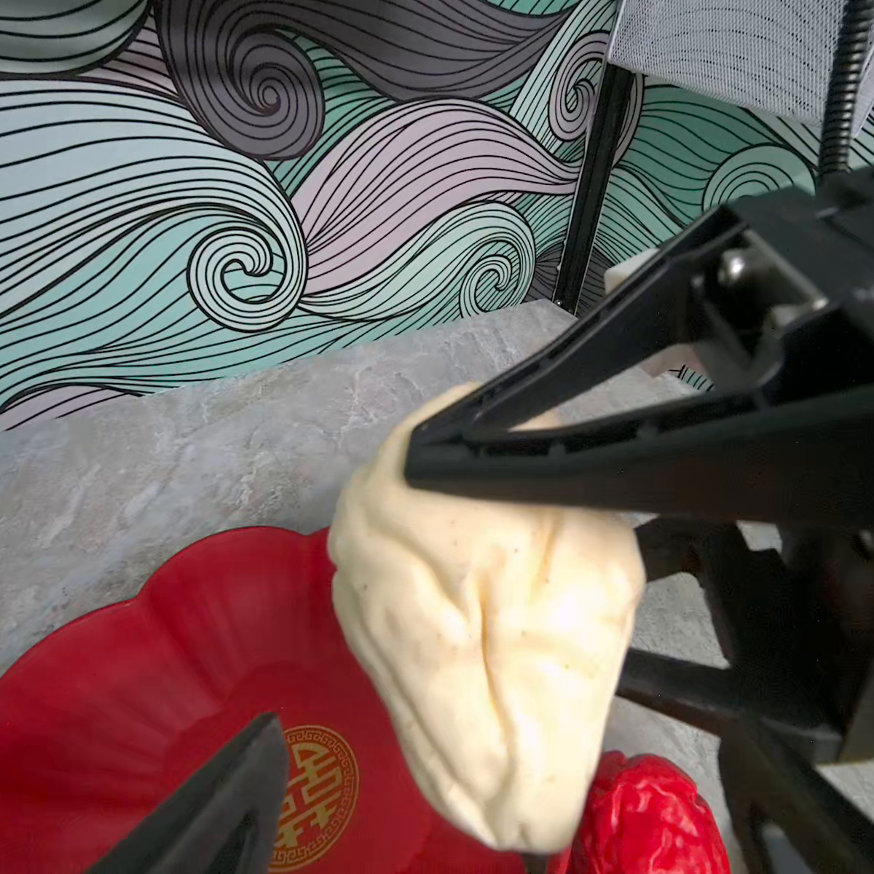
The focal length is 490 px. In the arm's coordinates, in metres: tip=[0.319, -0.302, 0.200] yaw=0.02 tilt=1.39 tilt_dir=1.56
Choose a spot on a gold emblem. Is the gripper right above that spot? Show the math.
Gold emblem: at (320, 793)
Going straight down, the gripper lands at: (498, 733)
Offset right in the picture ≈ -0.062 m
Offset up in the picture ≈ 0.055 m (measured in the arm's xy plane; from this camera angle, the point appears below the landing spot)
Picture right, in the arm's axes = (cos(yaw), sin(yaw)) = (cos(0.02), sin(0.02)) = (1.000, 0.020)
Picture up, in the arm's axes = (-sin(yaw), cos(yaw)) = (-0.020, 1.000)
Move = offset right × picture right + offset up × picture up = -0.062 × (1.000, 0.020) + 0.055 × (-0.020, 1.000) = (-0.063, 0.054) m
Target = tip + move = (0.319, -0.302) + (-0.063, 0.054) = (0.256, -0.248) m
Length of the move = √((-0.063)² + 0.054²) = 0.083 m
Lined up (within 0.02 m)? 0.083 ≥ 0.02, so no
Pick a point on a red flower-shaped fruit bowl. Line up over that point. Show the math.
Red flower-shaped fruit bowl: at (121, 702)
Going straight down, the gripper lands at: (498, 733)
Offset right in the picture ≈ -0.162 m
Offset up in the picture ≈ 0.080 m
Picture right, in the arm's axes = (cos(yaw), sin(yaw)) = (cos(0.02), sin(0.02)) = (1.000, 0.020)
Picture up, in the arm's axes = (-sin(yaw), cos(yaw)) = (-0.020, 1.000)
Move = offset right × picture right + offset up × picture up = -0.162 × (1.000, 0.020) + 0.080 × (-0.020, 1.000) = (-0.164, 0.077) m
Target = tip + move = (0.319, -0.302) + (-0.164, 0.077) = (0.155, -0.225) m
Length of the move = √((-0.164)² + 0.077²) = 0.181 m
Already lined up (within 0.02 m)? 0.181 ≥ 0.02, so no
